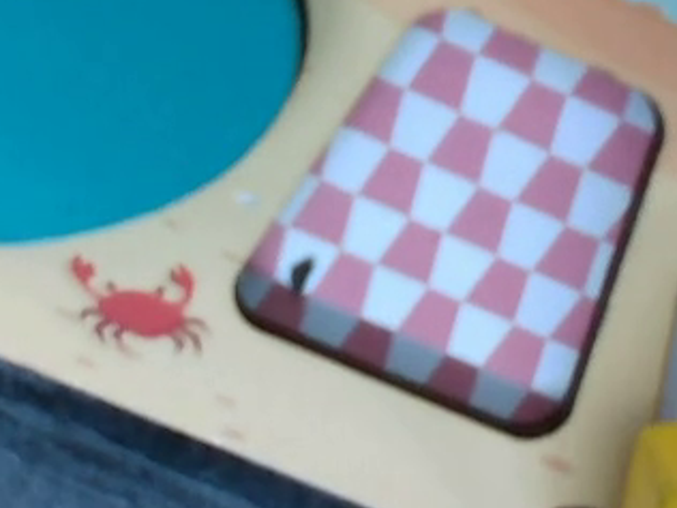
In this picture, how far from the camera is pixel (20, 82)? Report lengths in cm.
It's roughly 10.3 centimeters from the lens.

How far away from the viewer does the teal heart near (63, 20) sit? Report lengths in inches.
The depth is 4.0 inches.

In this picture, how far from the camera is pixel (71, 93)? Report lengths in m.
I'd say 0.103 meters.

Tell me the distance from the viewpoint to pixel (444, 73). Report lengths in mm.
Depth: 109 millimeters.

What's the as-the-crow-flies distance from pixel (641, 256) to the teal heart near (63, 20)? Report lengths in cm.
Just about 5.3 centimeters.

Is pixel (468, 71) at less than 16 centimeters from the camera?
Yes.

